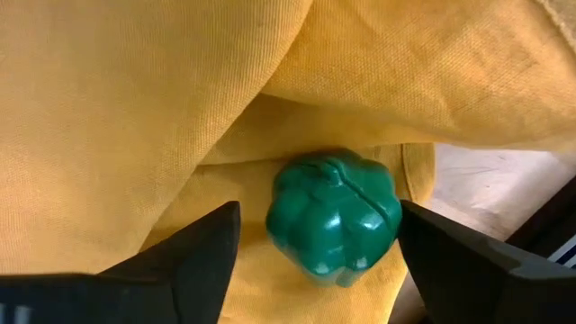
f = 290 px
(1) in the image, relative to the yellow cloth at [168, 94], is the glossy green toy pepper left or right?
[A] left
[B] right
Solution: [B]
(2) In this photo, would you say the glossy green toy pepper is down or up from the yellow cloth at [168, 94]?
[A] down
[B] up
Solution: [A]
